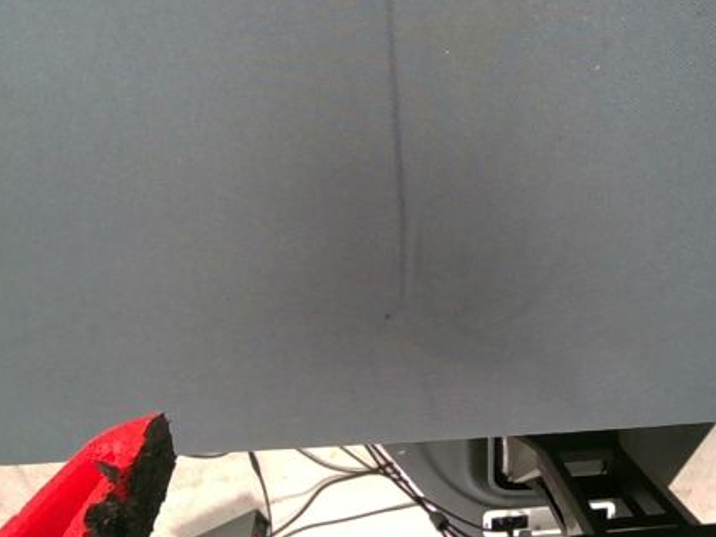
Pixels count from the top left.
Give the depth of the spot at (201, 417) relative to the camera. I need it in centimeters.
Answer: That's 29.9 cm.
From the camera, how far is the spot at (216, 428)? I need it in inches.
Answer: Around 11.8 in.
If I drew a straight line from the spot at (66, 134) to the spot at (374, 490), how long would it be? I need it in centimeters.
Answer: That's roughly 137.6 cm.
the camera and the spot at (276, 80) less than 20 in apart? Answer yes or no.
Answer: yes
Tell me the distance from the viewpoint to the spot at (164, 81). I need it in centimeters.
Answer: Approximately 24.2 cm.
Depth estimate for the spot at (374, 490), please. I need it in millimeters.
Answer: Close to 1498 mm.
